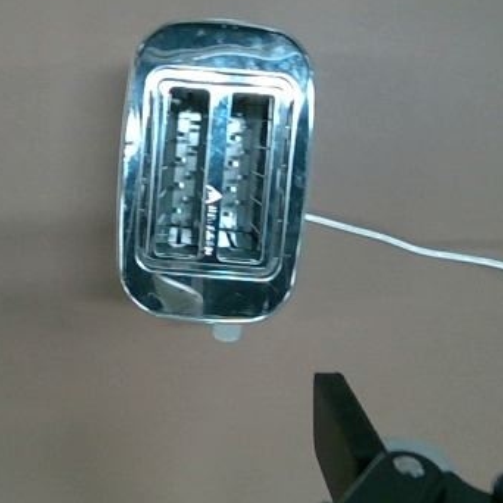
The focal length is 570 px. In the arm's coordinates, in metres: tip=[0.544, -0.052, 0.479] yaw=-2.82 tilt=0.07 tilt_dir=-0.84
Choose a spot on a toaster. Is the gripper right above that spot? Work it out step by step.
Toaster: at (216, 175)
Where the gripper would land: (177, 225)
Gap right in the image ≈ 0.034 m
Gap up in the image ≈ 0.045 m
Image right, in the arm's axes = (cos(yaw), sin(yaw)) = (cos(-2.82), sin(-2.82)) = (-0.949, -0.316)
Image up, in the arm's axes = (-sin(yaw), cos(yaw)) = (0.316, -0.949)
Move = gap right × image right + gap up × image up = 0.034 × (-0.949, -0.316) + 0.045 × (0.316, -0.949) = (-0.018, -0.053) m
Target = tip + move = (0.544, -0.052) + (-0.018, -0.053) = (0.526, -0.105) m
Distance to move = √((-0.018)² + (-0.053)²) = 0.056 m
Lined up (within 0.02 m)? 0.056 ≥ 0.02, so no
